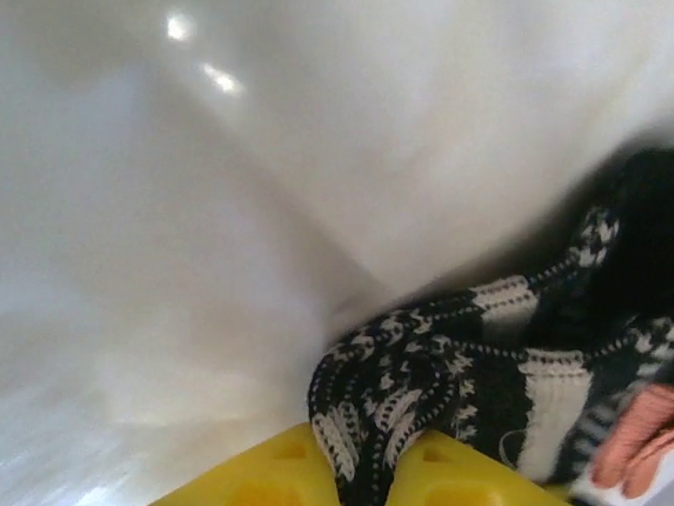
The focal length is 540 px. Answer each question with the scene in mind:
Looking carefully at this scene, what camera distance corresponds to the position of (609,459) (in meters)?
0.238

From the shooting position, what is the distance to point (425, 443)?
83 millimetres

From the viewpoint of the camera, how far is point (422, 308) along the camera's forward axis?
9.2 centimetres

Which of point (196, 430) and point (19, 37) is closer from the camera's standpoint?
point (19, 37)

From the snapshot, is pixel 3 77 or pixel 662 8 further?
pixel 662 8

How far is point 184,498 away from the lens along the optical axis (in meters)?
0.068

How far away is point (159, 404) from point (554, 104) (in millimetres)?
72

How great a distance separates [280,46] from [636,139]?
7.5 cm

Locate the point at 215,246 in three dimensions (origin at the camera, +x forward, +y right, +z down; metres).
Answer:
(0.065, -0.014, -0.001)

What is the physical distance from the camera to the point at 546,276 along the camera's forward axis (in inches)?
3.89

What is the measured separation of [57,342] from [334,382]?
4.1 centimetres

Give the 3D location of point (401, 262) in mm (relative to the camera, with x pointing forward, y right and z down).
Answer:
(85, 10, 2)

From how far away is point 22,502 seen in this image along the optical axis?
7.5 cm

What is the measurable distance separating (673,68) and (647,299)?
0.145ft

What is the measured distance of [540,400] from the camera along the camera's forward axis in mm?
100

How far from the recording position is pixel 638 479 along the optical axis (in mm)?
240

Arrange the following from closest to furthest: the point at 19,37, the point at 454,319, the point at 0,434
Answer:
the point at 19,37, the point at 0,434, the point at 454,319

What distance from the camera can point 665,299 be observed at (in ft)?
0.344

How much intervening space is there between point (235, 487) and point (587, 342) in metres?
0.070

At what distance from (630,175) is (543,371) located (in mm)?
39

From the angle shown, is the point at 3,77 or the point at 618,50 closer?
the point at 3,77

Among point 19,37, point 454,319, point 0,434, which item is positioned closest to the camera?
point 19,37

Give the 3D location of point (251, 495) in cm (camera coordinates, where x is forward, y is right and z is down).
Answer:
(7.2, -1.1, 3.2)
